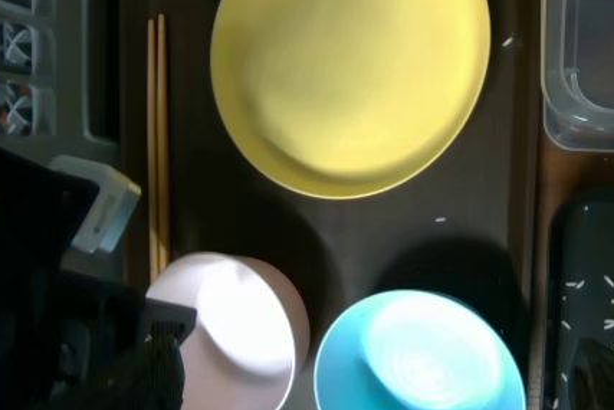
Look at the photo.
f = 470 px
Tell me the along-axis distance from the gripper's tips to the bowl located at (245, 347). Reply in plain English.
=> I'd say 19.8 centimeters.
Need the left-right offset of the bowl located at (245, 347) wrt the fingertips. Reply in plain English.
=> From here, 9.3 centimeters left.
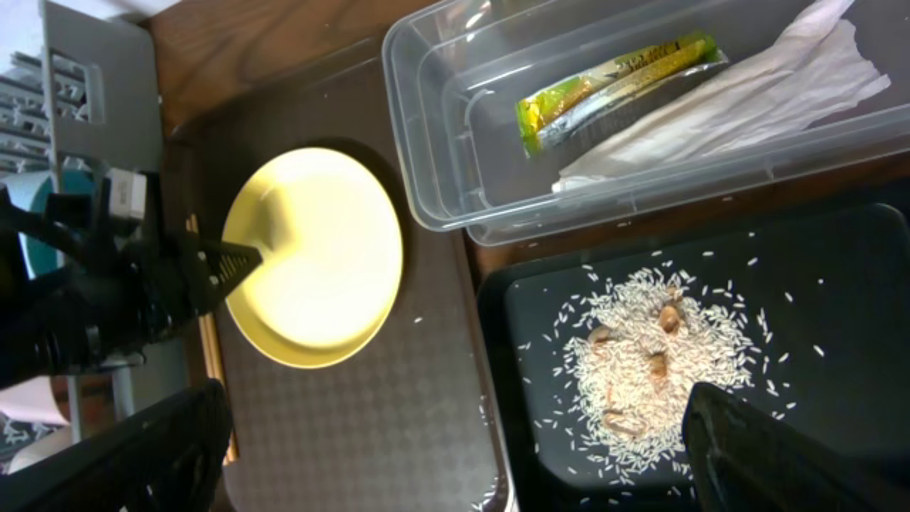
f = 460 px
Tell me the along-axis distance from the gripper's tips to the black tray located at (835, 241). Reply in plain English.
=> I'd say 18.6 centimeters.
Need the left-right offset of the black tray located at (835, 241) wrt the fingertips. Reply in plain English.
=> From here, 23.3 centimeters right.
